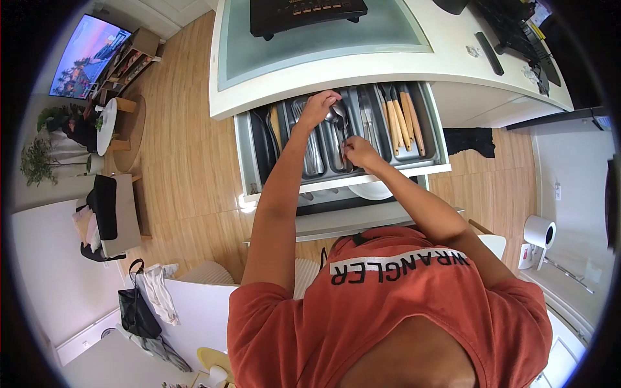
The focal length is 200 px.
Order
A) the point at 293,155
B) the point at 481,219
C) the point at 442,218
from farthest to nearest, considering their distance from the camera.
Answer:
the point at 481,219, the point at 293,155, the point at 442,218

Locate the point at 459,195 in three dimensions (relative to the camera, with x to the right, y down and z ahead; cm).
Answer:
(99.4, -6.5, 112.1)

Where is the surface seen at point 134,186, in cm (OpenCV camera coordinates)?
(-191.3, -19.8, 143.2)

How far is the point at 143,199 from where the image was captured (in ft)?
5.07

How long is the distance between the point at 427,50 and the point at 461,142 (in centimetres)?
104.7

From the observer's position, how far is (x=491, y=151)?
3.383 ft

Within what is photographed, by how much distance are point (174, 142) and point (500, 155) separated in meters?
2.77

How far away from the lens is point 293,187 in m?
0.38

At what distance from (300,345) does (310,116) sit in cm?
41.9

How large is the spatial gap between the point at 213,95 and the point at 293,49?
23.7cm

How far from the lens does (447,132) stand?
1048mm

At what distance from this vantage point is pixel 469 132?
39.93 inches

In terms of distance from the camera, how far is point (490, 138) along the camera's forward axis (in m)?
1.01

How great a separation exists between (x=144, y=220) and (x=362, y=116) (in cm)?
231.4

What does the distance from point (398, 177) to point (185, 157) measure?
167.2cm

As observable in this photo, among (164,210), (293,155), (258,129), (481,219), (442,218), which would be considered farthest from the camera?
(164,210)

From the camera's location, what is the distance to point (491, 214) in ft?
3.55

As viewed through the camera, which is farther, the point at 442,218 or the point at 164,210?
the point at 164,210

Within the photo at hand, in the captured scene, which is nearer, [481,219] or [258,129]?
[258,129]

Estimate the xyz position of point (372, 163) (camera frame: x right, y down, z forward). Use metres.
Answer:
(0.110, -0.080, 0.372)

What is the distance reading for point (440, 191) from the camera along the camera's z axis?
1154 mm

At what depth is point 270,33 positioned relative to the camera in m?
0.36
